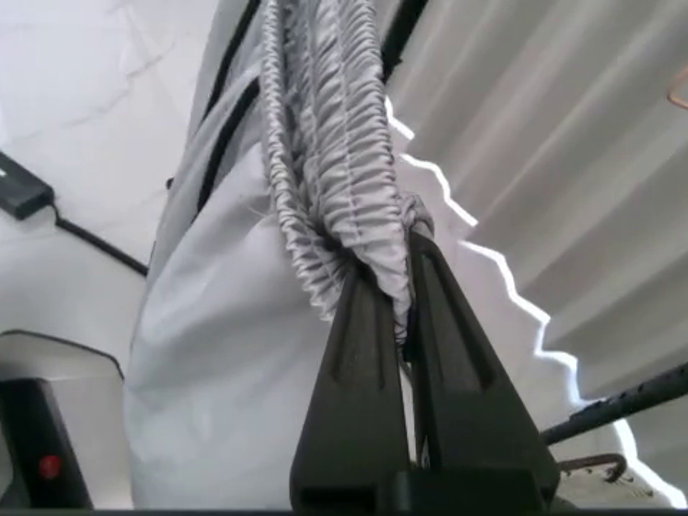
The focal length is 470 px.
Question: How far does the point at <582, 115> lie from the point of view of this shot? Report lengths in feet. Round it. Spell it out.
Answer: four feet

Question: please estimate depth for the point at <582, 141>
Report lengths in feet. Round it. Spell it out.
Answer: four feet

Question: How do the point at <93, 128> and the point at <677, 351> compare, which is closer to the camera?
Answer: the point at <677, 351>

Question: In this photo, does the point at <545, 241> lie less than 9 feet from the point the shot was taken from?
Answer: yep

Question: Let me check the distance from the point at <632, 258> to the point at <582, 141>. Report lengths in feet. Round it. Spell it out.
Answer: one foot

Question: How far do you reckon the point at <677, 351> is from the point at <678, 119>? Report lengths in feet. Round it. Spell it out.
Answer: two feet

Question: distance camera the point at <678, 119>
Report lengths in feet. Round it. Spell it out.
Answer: three feet

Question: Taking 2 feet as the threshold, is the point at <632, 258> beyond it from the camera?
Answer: yep

